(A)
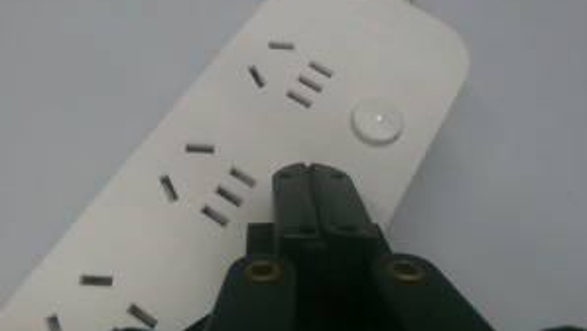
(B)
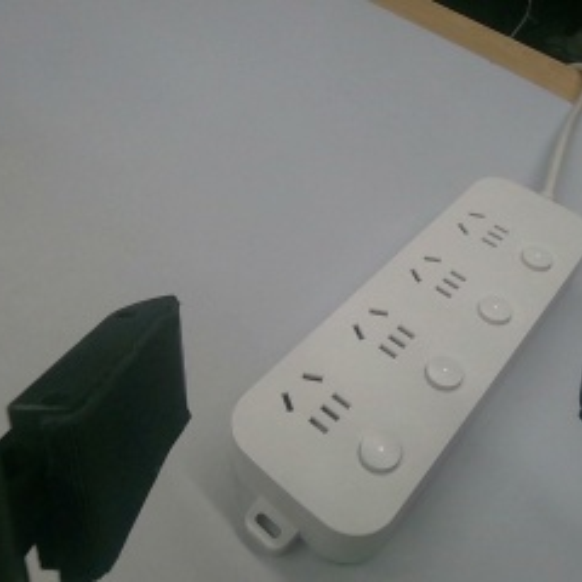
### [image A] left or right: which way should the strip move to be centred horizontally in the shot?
Right

